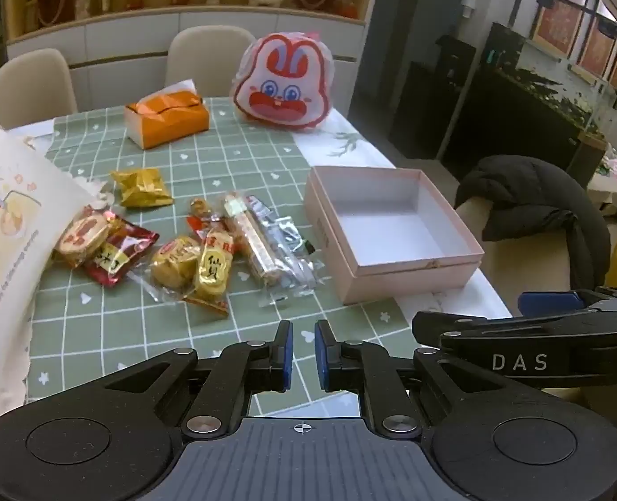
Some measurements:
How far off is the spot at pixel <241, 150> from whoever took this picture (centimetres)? 60.7
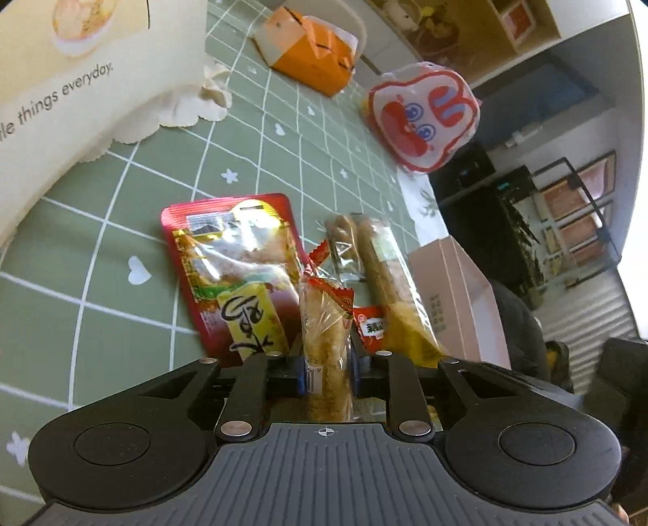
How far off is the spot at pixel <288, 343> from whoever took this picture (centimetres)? 17.4
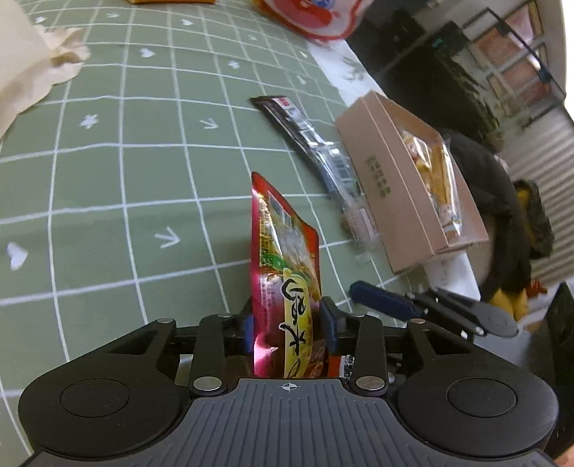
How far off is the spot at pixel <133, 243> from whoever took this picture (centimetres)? 14.5
